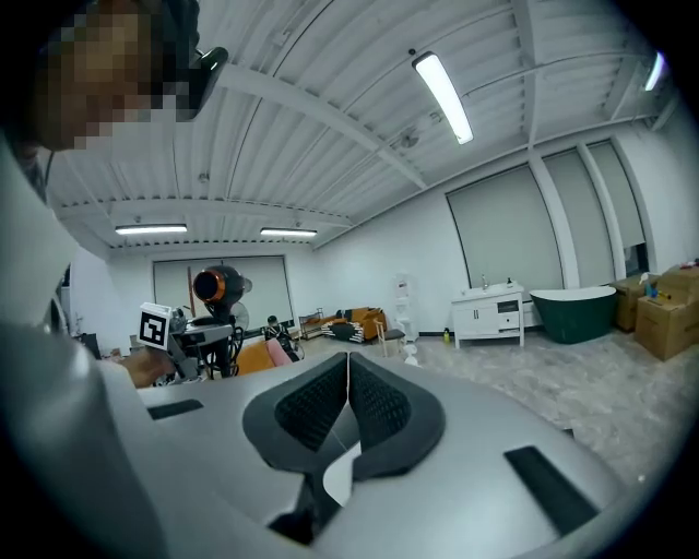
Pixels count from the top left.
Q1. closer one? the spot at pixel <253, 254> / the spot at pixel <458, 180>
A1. the spot at pixel <458, 180>

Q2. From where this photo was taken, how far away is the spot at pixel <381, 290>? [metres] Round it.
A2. 3.6 metres

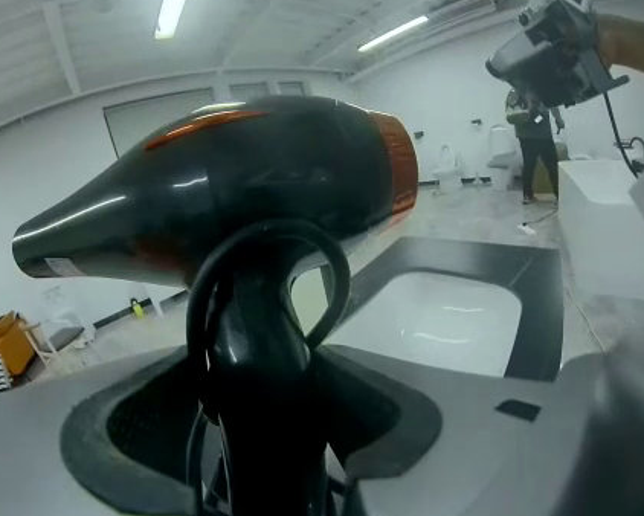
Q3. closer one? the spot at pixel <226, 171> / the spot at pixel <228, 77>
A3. the spot at pixel <226, 171>

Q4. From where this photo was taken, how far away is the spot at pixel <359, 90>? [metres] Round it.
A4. 4.4 metres

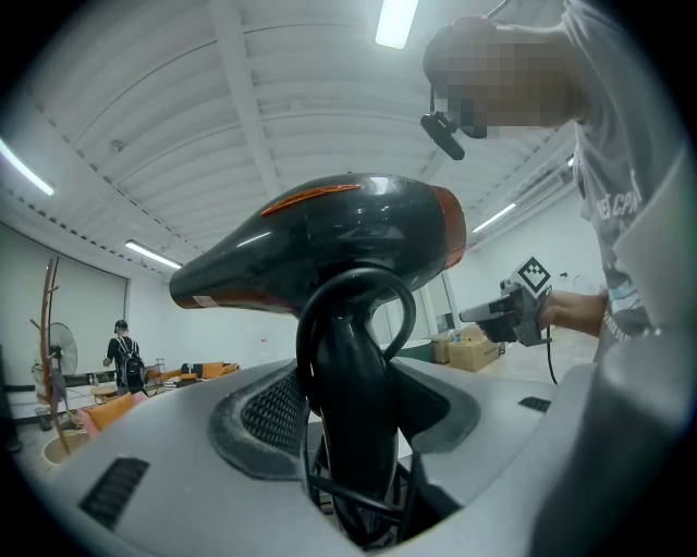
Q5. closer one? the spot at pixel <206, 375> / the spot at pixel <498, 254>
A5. the spot at pixel <206, 375>

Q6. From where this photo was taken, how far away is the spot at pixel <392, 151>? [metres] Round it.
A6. 1.6 metres

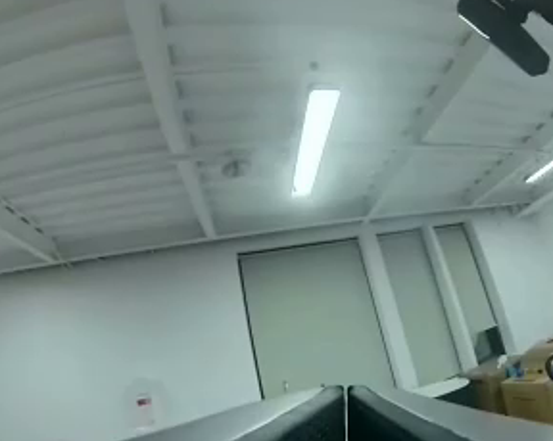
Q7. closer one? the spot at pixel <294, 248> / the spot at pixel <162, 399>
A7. the spot at pixel <162, 399>

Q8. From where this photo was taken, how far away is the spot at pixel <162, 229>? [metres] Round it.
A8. 3.3 metres

